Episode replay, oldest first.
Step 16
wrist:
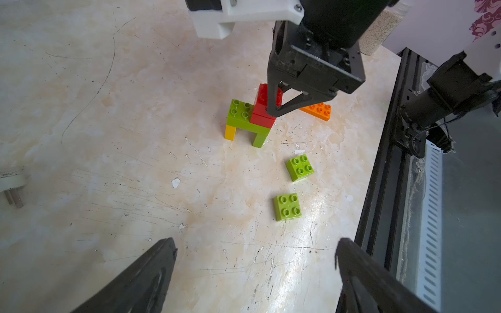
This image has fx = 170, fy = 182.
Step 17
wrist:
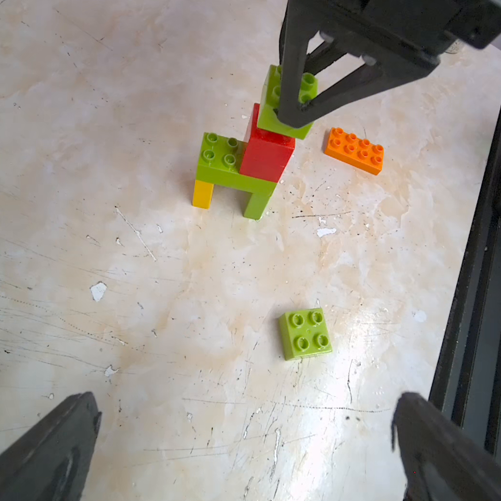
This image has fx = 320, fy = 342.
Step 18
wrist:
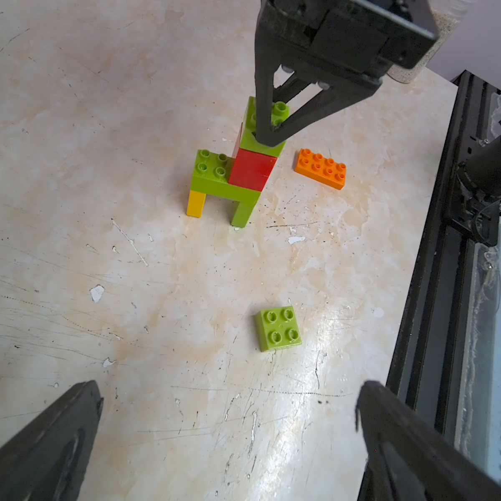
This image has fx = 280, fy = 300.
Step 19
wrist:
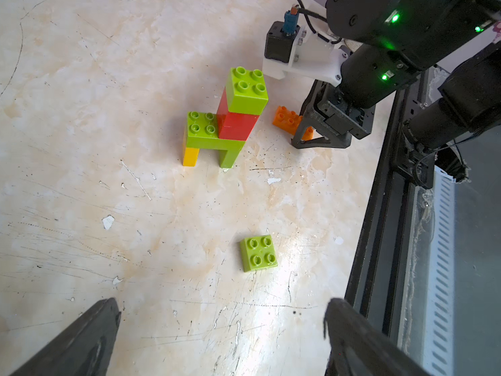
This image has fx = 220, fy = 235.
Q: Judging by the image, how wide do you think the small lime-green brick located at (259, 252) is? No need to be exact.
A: approx. 0.04 meters
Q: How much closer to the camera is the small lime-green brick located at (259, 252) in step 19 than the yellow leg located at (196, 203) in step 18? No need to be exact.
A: 0.04 meters
